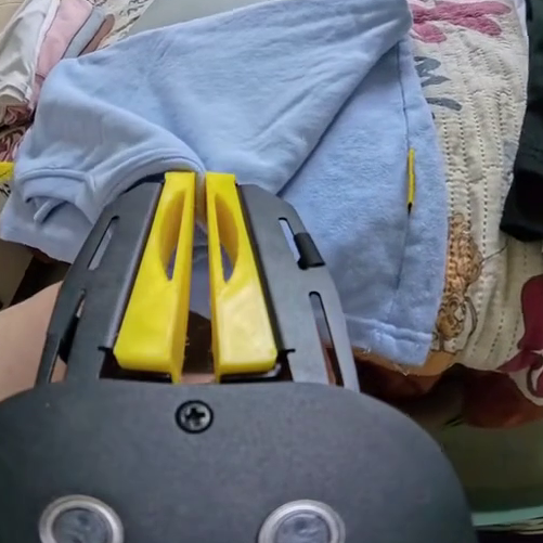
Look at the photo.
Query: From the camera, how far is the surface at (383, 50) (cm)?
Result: 23.7 centimetres
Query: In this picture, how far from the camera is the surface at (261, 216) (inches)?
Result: 3.8 inches
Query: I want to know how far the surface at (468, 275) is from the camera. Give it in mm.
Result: 191 millimetres
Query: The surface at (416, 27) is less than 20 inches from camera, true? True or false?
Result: true
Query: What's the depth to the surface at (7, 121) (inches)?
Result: 16.9 inches
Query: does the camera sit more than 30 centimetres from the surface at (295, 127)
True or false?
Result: false
